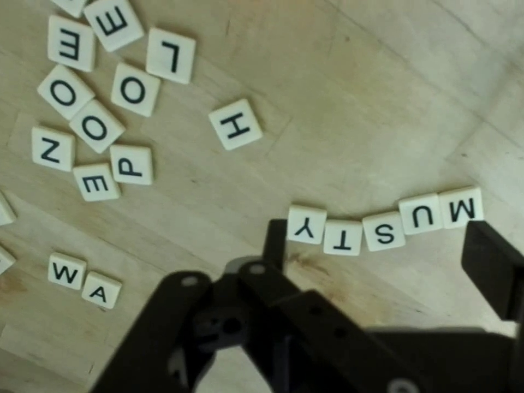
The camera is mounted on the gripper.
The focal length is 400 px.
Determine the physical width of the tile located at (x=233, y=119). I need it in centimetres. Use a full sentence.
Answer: To grasp the tile located at (x=233, y=119), the gripper must open about 1.9 cm.
